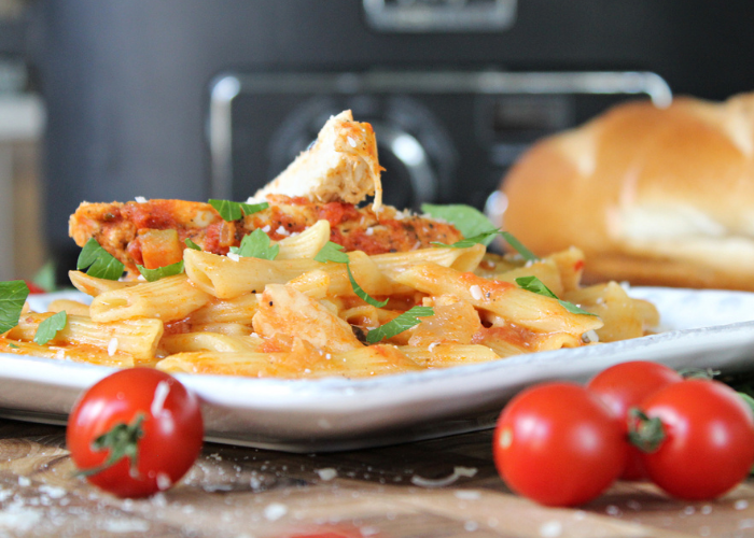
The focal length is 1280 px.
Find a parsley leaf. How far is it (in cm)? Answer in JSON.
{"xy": [485, 240], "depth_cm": 38.5}
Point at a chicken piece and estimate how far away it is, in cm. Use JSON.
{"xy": [273, 221], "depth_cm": 36.2}
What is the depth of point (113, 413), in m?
0.265
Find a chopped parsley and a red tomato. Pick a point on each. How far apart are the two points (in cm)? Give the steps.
Chopped parsley: pixel (547, 293), depth ≈ 36.1 cm
Red tomato: pixel (138, 429), depth ≈ 26.1 cm
Gap across the image ≈ 10.0 cm
Depth gap = 36.1 - 26.1 = 10.0 cm
Distance = √(gap across the image² + depth gap²) = √(10.0² + 10.0²) = 14.1 cm
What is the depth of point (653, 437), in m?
0.258
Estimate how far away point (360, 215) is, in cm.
36.9
